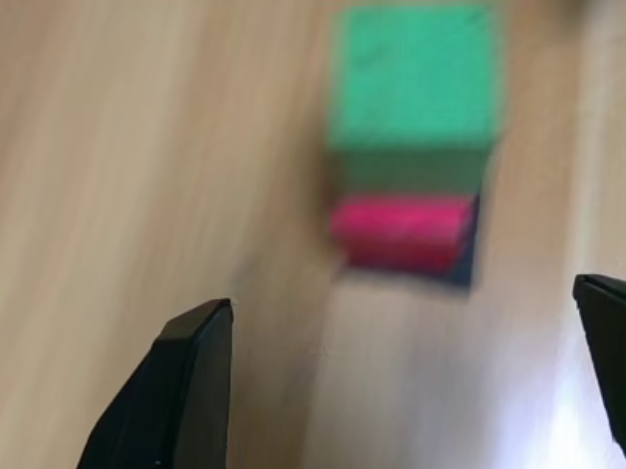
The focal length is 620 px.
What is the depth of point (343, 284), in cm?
22.3
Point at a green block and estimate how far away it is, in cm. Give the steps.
Location: (418, 102)
Edges: (416, 7), (416, 192)
Apparent size = 192 - 7 = 185 px
Real size ≈ 4.9 cm
Distance = focal length × real size / apparent size = 620 × 4.9 / 185 = 16.4 cm
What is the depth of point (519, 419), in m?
0.205
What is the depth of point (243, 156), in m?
0.242
